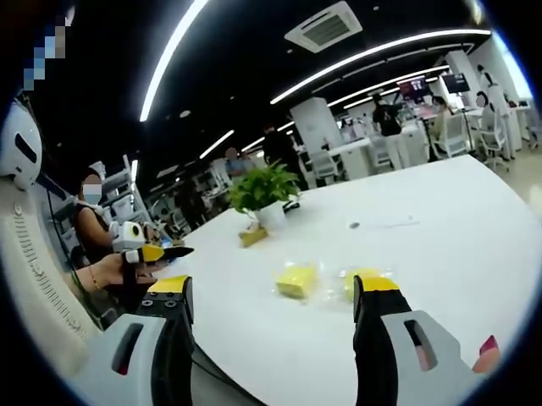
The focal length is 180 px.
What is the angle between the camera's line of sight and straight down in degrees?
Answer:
78°
